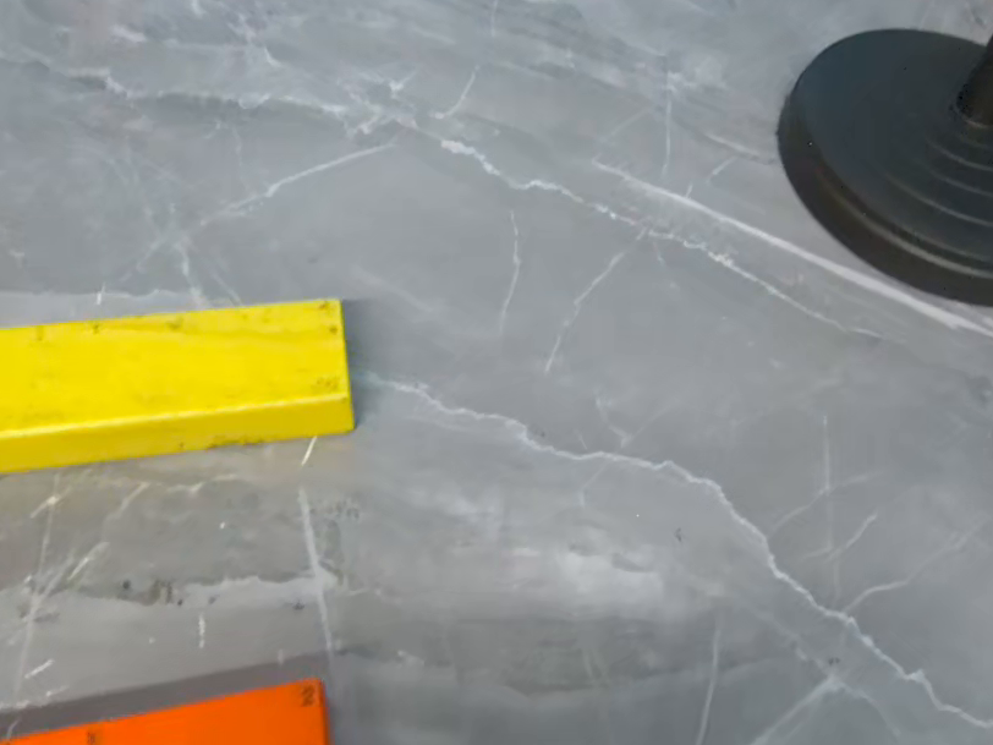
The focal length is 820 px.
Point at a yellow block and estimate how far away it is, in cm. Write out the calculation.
Pixel: (214, 378)
Edges: (124, 318), (138, 456)
Apparent span = √((138 - 124)² + (456 - 318)²) = 139 px
Real span ≈ 3.2 cm
Distance = focal length · real span / apparent span = 820 · 3.2 / 139 = 18.9 cm
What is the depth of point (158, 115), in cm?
25.7
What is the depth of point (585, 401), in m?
0.220
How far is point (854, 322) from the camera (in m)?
0.247
